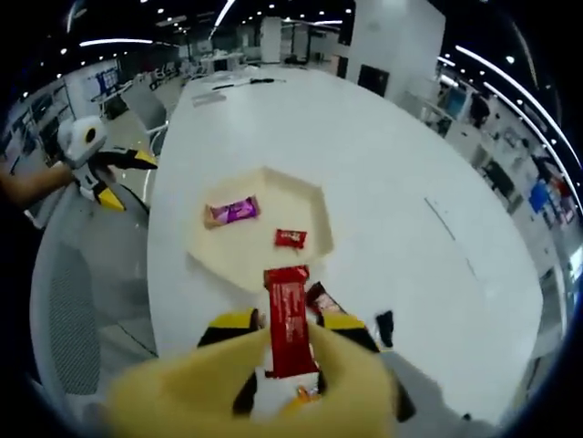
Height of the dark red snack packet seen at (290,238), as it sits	2 cm
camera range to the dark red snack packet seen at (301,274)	13 cm
